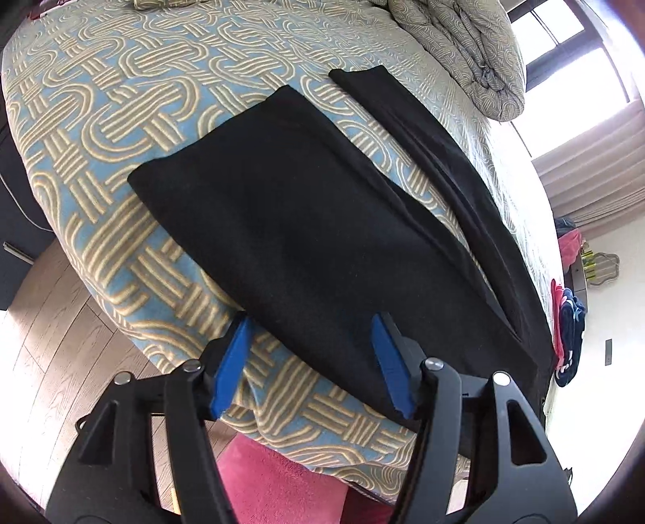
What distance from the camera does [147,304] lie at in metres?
0.098

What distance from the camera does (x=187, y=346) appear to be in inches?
4.00

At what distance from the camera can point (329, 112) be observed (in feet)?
0.643

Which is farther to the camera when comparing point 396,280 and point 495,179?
point 495,179

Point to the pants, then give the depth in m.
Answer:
[322, 225], 0.149 m

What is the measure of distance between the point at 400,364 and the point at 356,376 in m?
0.064

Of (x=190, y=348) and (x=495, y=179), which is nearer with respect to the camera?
(x=190, y=348)

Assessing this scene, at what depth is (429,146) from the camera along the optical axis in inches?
10.52

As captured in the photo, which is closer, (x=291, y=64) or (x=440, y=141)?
(x=291, y=64)

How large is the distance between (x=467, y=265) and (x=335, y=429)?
0.613 feet

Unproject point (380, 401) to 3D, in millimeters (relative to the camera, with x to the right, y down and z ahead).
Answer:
(43, 93, 134)

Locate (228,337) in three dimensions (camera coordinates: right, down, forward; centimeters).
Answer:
(-3.5, 3.4, 9.4)

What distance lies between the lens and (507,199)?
430 millimetres

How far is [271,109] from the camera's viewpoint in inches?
6.17

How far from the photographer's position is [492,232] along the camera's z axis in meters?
0.296

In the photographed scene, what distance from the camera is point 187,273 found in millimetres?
110

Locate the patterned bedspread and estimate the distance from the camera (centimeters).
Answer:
(121,133), 10.3 centimeters

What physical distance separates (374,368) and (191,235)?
128 mm
